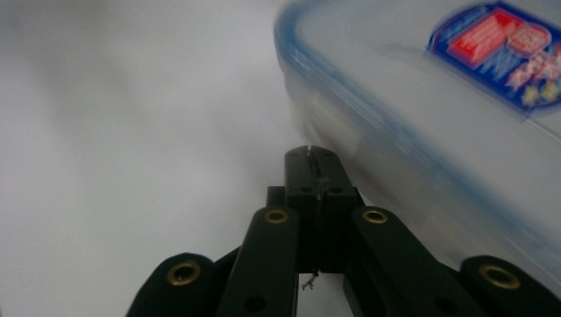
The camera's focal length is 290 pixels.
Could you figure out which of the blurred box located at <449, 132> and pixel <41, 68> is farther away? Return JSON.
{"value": "pixel <41, 68>"}
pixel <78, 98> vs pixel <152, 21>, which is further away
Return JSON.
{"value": "pixel <152, 21>"}
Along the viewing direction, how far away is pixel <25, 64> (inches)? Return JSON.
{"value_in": 6.3}
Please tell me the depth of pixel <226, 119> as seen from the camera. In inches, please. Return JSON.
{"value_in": 5.4}
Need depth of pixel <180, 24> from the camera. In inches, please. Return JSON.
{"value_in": 6.7}
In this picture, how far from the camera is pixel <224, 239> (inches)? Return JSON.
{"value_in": 4.2}
